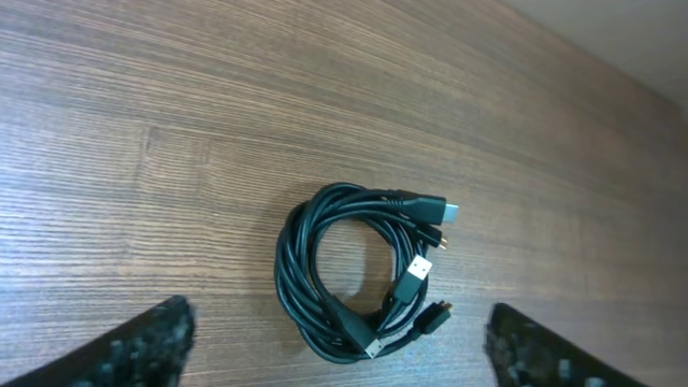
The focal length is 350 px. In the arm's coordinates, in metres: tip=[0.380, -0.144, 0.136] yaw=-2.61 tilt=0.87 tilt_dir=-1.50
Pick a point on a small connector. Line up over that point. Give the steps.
Small connector: at (435, 315)
Where the gripper would land: (234, 307)
Offset right in the image ≈ 0.116 m
Offset up in the image ≈ -0.004 m
Image right, in the arm's axes = (cos(yaw), sin(yaw)) = (cos(-2.61), sin(-2.61)) = (-0.862, -0.507)
Image up, in the arm's axes = (-sin(yaw), cos(yaw)) = (0.507, -0.862)
Move = offset right × image right + offset up × image up = 0.116 × (-0.862, -0.507) + (-0.004) × (0.507, -0.862) = (-0.102, -0.055) m
Target = tip + move = (0.380, -0.144) + (-0.102, -0.055) = (0.278, -0.199) m
Distance to move = √((-0.102)² + (-0.055)²) = 0.116 m
Lined up before the move (within 0.02 m)? 0.116 ≥ 0.02, so no
